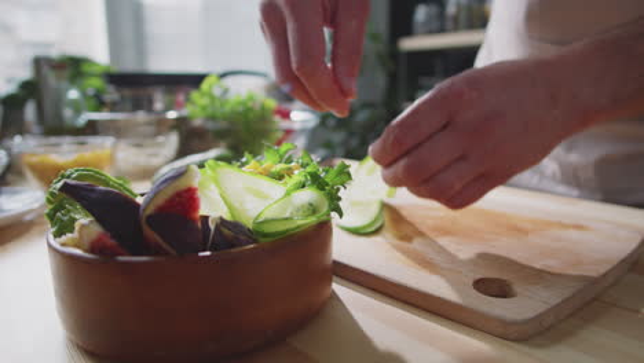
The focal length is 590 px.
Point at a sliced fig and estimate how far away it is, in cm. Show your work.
Location: (174, 213)
Opposite edges: (168, 253), (178, 169)
Size in the image = sqrt((178 - 168)^2 + (253 - 169)^2) = 85 px
Physical size ≈ 4.9 cm
Depth = focal length * physical size / size in the image = 590 * 4.9 / 85 = 34.0 cm
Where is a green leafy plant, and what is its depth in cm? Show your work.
Location: (300, 172)
Opposite edges: (247, 153), (343, 186)
Size in the image = sqrt((343 - 247)^2 + (186 - 153)^2) = 102 px
Physical size ≈ 7.1 cm
Depth = focal length * physical size / size in the image = 590 * 7.1 / 102 = 41.1 cm
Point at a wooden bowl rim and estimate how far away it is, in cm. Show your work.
Location: (185, 256)
Opposite edges: (50, 248), (330, 237)
Size in the image = sqrt((330 - 50)^2 + (248 - 237)^2) = 280 px
Physical size ≈ 16.3 cm
Depth = focal length * physical size / size in the image = 590 * 16.3 / 280 = 34.3 cm
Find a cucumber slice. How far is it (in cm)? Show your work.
Location: (244, 191)
Opposite edges: (207, 168), (269, 204)
Size in the image = sqrt((269 - 207)^2 + (204 - 168)^2) = 72 px
Physical size ≈ 4.7 cm
Depth = focal length * physical size / size in the image = 590 * 4.7 / 72 = 38.5 cm
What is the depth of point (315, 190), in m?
0.371
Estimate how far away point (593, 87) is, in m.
0.533
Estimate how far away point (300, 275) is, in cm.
37.1
